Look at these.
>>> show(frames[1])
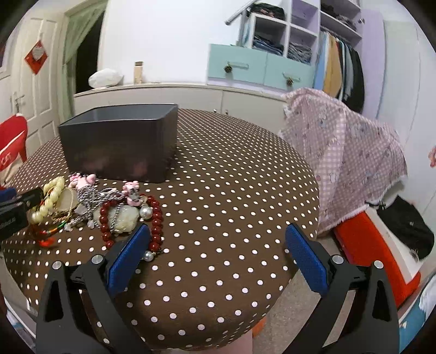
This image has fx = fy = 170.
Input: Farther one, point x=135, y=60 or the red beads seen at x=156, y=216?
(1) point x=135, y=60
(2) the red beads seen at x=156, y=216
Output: 1
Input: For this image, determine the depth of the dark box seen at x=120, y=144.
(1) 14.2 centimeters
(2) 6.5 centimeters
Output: 1
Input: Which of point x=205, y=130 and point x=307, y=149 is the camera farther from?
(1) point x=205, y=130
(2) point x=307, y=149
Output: 2
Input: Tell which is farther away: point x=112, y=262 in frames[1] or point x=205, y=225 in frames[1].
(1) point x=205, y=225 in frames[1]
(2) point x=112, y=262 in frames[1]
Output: 1
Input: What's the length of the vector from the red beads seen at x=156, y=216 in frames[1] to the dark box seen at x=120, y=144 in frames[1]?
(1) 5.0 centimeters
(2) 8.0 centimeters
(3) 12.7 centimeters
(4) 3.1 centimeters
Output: 2
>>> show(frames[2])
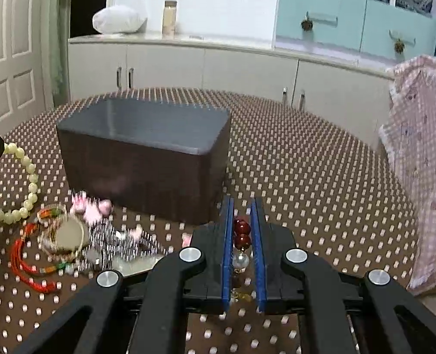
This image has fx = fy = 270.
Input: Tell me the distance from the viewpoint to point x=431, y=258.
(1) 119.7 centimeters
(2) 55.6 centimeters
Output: 2
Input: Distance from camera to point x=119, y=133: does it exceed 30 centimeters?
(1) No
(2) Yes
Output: 1
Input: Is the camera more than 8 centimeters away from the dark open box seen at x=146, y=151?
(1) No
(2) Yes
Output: 2
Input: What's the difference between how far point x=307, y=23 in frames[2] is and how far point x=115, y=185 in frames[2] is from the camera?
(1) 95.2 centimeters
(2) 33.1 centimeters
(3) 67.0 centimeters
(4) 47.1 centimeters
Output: 3
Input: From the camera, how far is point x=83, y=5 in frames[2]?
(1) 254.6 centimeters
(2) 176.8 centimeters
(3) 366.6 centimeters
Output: 2
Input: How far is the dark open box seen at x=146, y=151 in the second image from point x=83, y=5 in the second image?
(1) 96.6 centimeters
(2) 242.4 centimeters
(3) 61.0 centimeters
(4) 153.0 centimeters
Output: 2
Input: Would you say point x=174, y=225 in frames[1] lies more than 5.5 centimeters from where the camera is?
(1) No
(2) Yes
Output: 2
